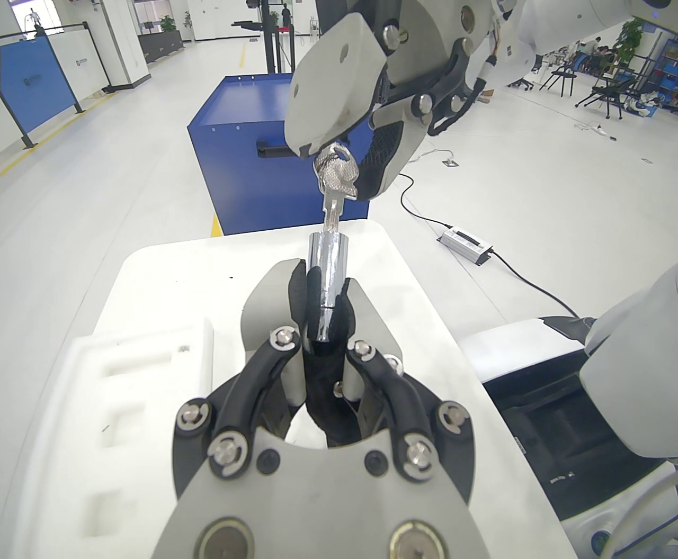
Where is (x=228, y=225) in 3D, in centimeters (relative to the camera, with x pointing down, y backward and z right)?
(-15.5, -66.8, -25.5)

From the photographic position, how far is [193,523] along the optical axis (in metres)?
0.05

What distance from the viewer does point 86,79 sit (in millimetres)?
3847

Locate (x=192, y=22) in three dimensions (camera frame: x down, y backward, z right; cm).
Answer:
(-608.9, -538.9, -306.9)

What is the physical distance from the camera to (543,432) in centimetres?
59.3

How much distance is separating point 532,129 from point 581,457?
407.8 cm

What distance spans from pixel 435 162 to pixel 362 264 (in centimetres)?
236.4

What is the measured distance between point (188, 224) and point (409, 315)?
1.66m

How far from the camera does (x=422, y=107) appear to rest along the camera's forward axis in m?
0.13

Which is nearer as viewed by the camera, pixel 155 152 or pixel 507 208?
pixel 507 208

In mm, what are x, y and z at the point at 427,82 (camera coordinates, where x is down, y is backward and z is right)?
(-104, -125, 53)

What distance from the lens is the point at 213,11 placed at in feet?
17.49

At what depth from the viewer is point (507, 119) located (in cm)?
331.7

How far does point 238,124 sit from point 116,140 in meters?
3.42

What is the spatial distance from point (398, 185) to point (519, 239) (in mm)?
954

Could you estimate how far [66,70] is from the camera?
3388mm

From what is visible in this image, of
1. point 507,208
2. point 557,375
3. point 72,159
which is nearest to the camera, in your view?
point 557,375

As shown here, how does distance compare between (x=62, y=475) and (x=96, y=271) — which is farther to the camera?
(x=96, y=271)

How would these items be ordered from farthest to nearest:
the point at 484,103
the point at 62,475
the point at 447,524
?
the point at 484,103 → the point at 62,475 → the point at 447,524

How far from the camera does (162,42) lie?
5233 millimetres

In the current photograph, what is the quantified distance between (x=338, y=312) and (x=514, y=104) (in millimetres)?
5699

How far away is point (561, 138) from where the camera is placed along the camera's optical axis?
2.90 m

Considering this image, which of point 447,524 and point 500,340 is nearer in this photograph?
point 447,524
